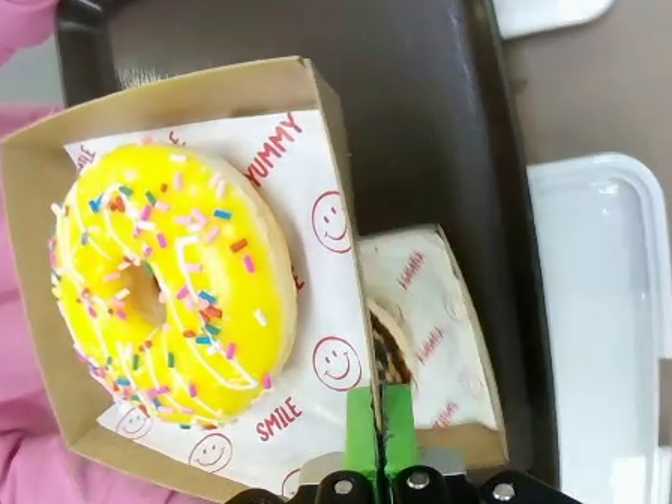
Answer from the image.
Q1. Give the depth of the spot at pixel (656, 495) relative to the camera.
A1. ~43.4 centimeters

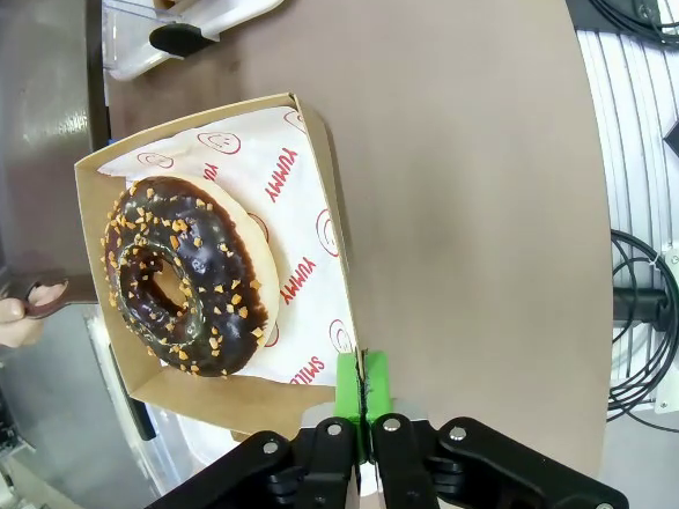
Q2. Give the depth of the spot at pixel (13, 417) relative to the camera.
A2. ~325.0 centimeters

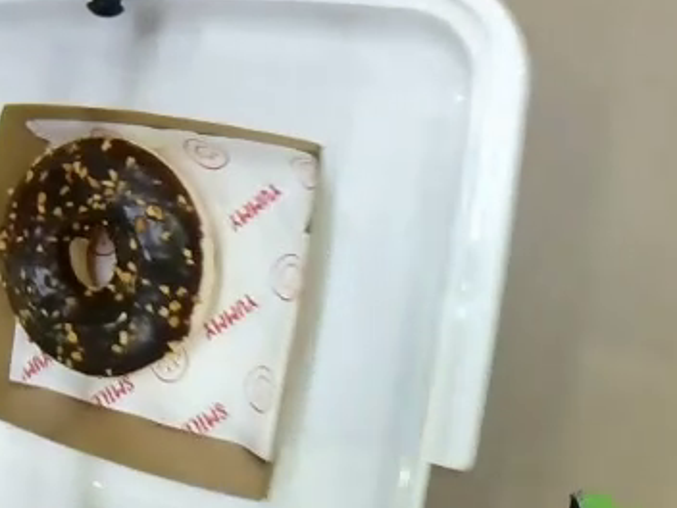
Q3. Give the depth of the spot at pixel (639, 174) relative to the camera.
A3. ~24.9 centimeters

